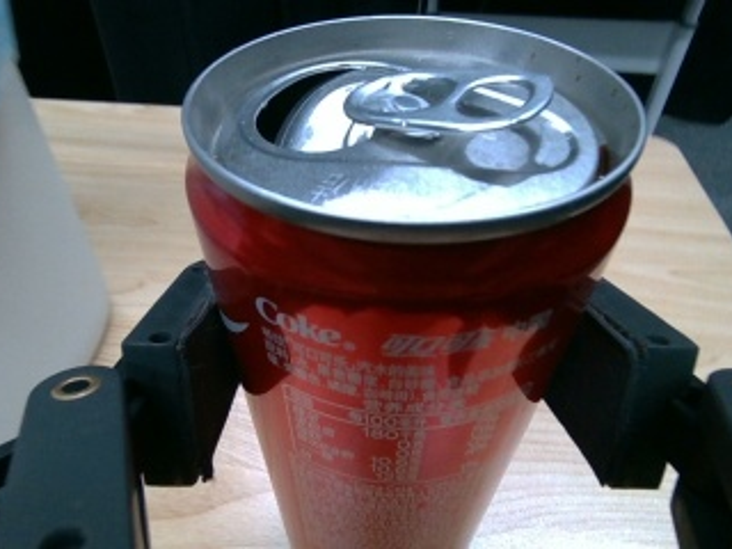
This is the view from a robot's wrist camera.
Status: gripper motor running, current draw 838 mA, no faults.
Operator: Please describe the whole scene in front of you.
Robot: A red Coke can with an opened silver top is between two black gripper fingers, above a light wooden table. Part of a whitish object is visible at the left edge, and the background is mostly dark with a pale grey frame.
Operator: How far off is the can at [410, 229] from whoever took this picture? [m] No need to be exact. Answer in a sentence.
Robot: The z-distance from the camera to the can at [410, 229] is 0.06 meters.
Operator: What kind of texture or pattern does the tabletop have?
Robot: The tabletop has a light wood-grain pattern.
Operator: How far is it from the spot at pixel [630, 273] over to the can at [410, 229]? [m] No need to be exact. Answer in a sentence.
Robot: Taking depth into account, the spot at pixel [630, 273] and the can at [410, 229] are 0.27 meters apart.
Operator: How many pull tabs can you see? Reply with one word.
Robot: One
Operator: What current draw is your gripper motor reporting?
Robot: 838 mA
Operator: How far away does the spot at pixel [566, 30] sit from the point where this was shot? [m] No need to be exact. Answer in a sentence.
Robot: In camera coordinates, the spot at pixel [566, 30] has a depth of 1.54 meters.
